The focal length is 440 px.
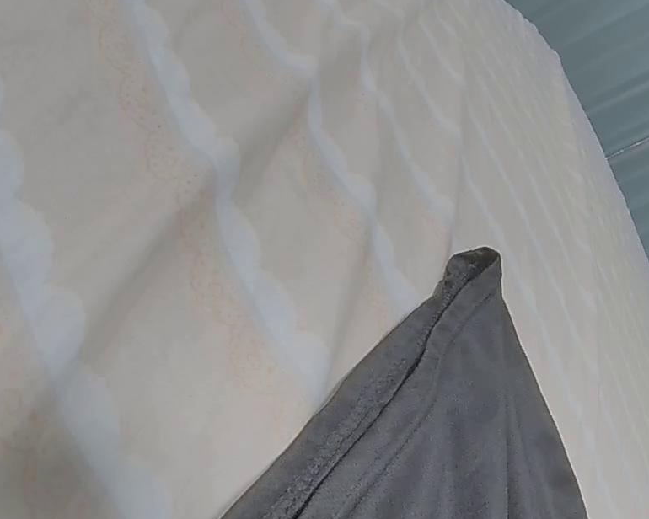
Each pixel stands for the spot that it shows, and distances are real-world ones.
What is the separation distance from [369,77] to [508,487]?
26.7 cm

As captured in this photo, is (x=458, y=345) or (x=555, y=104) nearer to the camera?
(x=458, y=345)

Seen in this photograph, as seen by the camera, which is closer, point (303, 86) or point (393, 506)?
point (393, 506)

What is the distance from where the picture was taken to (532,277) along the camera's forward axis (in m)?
0.34

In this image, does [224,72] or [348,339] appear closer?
[348,339]

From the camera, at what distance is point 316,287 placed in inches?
7.28

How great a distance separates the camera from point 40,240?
0.417 ft

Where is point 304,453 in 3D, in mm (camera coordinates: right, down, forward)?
(-9, 67, 146)

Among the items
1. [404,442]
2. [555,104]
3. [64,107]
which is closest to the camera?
[64,107]

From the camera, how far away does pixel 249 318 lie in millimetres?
161

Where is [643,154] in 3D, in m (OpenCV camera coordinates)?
(1.003, -0.396, 1.196)

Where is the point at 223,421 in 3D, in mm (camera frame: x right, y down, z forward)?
(-35, 51, 138)

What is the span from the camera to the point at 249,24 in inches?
9.08

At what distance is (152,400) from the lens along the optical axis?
12.8 cm

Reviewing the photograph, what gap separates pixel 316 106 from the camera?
234mm

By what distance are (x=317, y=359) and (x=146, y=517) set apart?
84 mm

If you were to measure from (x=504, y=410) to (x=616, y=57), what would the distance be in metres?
1.49

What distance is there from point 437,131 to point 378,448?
0.24 meters

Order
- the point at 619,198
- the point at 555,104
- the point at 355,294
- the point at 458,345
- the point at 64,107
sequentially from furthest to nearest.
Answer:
1. the point at 619,198
2. the point at 555,104
3. the point at 458,345
4. the point at 355,294
5. the point at 64,107

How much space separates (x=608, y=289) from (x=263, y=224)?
1.775 ft

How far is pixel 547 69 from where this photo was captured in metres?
0.86

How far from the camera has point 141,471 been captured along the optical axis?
116mm

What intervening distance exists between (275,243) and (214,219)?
27mm
